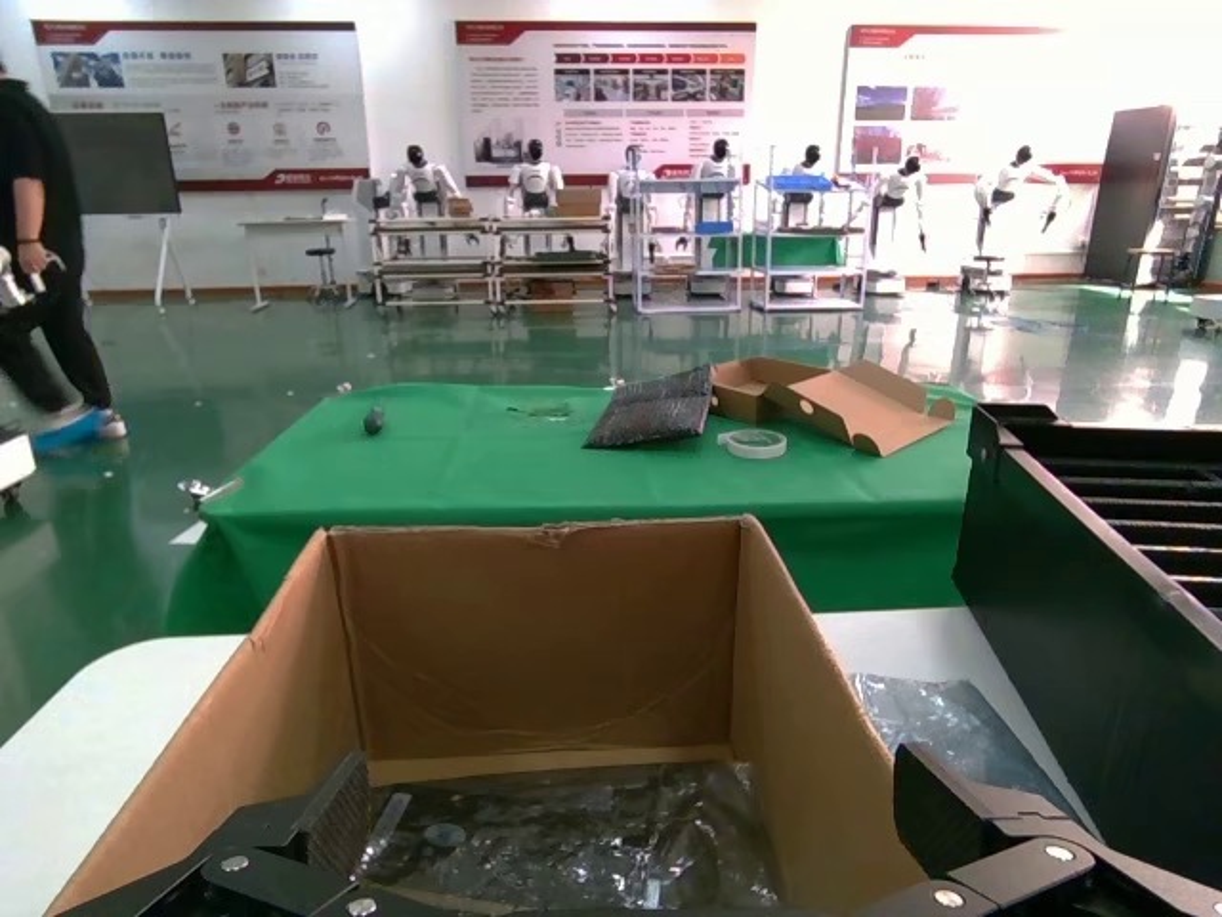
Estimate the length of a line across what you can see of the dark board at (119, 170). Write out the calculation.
Physical size ~ 80.5 cm
Endpoints: (118, 114), (120, 213)
Size in the image = sqrt((120 - 118)**2 + (213 - 114)**2) = 99 px
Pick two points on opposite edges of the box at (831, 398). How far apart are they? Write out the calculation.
Physical size ~ 41.4 cm
Endpoints: (714, 368), (944, 427)
Size in the image = sqrt((944 - 714)**2 + (427 - 368)**2) = 237 px
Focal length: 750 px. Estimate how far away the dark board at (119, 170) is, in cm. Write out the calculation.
Distance from the camera = focal length * physical size / size in the image = 750 * 80.5 / 99 = 609.8 cm
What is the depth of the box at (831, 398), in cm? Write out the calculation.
Distance from the camera = focal length * physical size / size in the image = 750 * 41.4 / 237 = 131.0 cm
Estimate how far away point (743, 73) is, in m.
7.655
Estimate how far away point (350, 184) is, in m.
7.551
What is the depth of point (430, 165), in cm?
718.9
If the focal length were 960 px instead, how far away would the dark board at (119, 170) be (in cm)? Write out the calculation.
Distance from the camera = focal length * physical size / size in the image = 960 * 80.5 / 99 = 780.6 cm
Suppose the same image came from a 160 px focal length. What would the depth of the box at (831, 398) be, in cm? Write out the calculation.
Distance from the camera = focal length * physical size / size in the image = 160 * 41.4 / 237 = 27.9 cm
